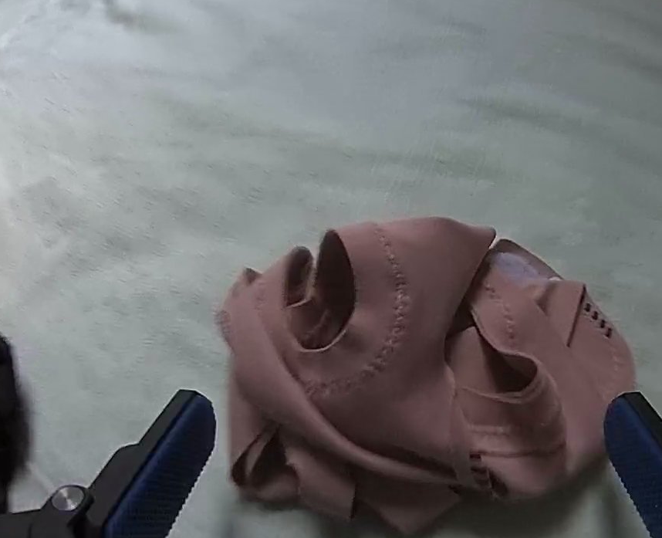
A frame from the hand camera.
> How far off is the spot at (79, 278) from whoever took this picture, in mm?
Around 168 millimeters
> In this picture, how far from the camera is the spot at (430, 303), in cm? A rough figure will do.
Around 10 centimeters
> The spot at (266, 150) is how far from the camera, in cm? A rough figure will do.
Around 18 centimeters
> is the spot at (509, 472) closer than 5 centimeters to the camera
No
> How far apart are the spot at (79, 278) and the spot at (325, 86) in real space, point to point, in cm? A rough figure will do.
Around 13 centimeters
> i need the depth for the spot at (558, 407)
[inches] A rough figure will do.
Around 4 inches
